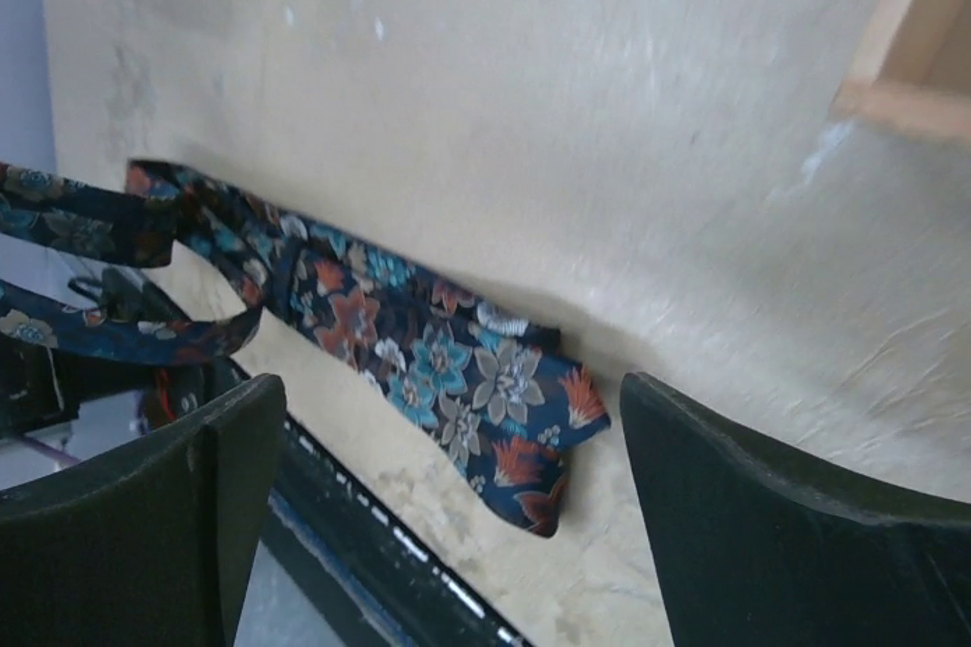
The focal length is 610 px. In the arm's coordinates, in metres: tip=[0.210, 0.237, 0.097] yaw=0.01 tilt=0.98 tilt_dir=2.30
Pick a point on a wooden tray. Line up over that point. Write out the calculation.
Wooden tray: pixel (942, 80)
Going straight down, the gripper lands at: (629, 326)
Gap right in the image ≈ 0.078 m
Gap up in the image ≈ 0.071 m
Image right, in the arm's axes = (cos(yaw), sin(yaw)) = (cos(0.01), sin(0.01)) = (1.000, 0.010)
Image up, in the arm's axes = (-sin(yaw), cos(yaw)) = (-0.010, 1.000)
Move = gap right · image right + gap up · image up = 0.078 · (1.000, 0.010) + 0.071 · (-0.010, 1.000) = (0.077, 0.072) m
Target = tip + move = (0.210, 0.237) + (0.077, 0.072) = (0.287, 0.309) m
Length of the move = √(0.077² + 0.072²) = 0.105 m
Already lined up (within 0.02 m)? 0.105 ≥ 0.02, so no
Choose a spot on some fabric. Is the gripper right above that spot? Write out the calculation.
Fabric: pixel (465, 366)
Going straight down, the gripper lands at: (629, 326)
Gap right in the image ≈ -0.052 m
Gap up in the image ≈ -0.019 m
Image right, in the arm's axes = (cos(yaw), sin(yaw)) = (cos(0.01), sin(0.01)) = (1.000, 0.010)
Image up, in the arm's axes = (-sin(yaw), cos(yaw)) = (-0.010, 1.000)
Move = gap right · image right + gap up · image up = -0.052 · (1.000, 0.010) + (-0.019) · (-0.010, 1.000) = (-0.052, -0.020) m
Target = tip + move = (0.210, 0.237) + (-0.052, -0.020) = (0.158, 0.217) m
Length of the move = √((-0.052)² + (-0.020)²) = 0.056 m
Lined up (within 0.02 m)? 0.056 ≥ 0.02, so no
